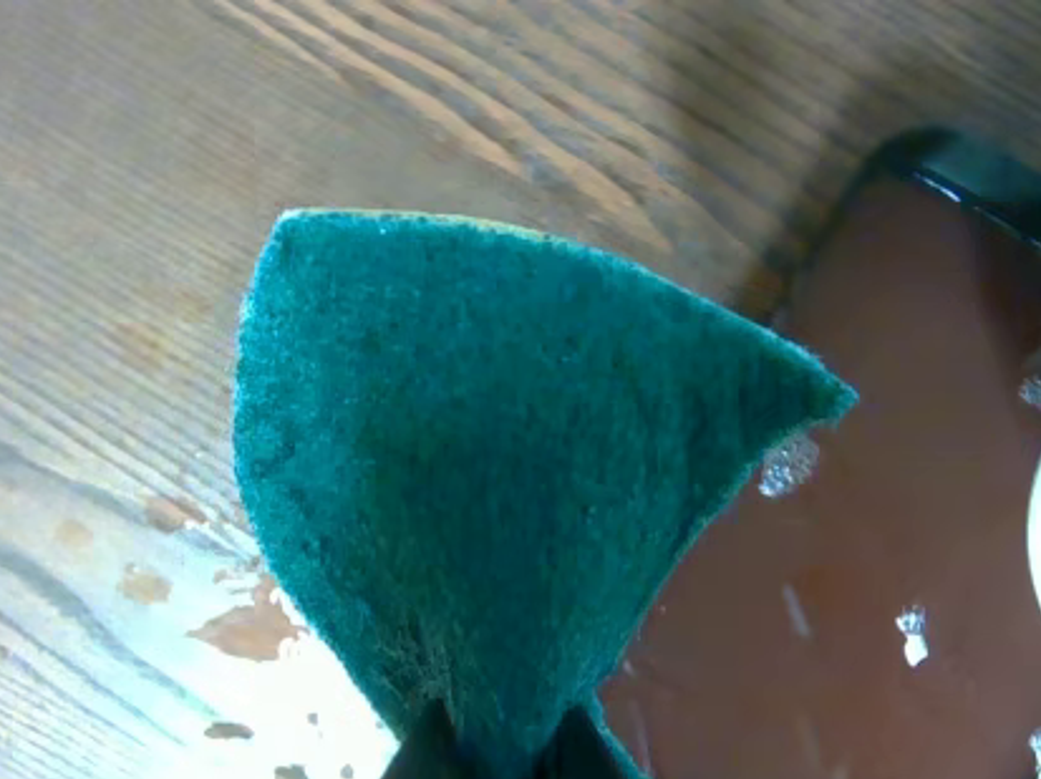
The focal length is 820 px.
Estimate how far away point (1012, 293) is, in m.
0.282
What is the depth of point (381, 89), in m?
0.304
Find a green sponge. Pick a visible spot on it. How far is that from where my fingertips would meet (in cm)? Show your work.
Where the fingertips would meet: at (495, 744), depth ≈ 9.5 cm
Green sponge: at (510, 414), depth ≈ 9.0 cm
Ahead = object depth - fingertip depth = 9.0 - 9.5 = -0.5 cm
Right of the fingertips ≈ 0.2 cm
Down from the fingertips ≈ -3.8 cm
Distance = sqrt(ahead^2 + right^2 + down^2) = sqrt((-0.5)^2 + 0.2^2 + (-3.8)^2) = 3.8 cm
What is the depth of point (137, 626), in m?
0.337
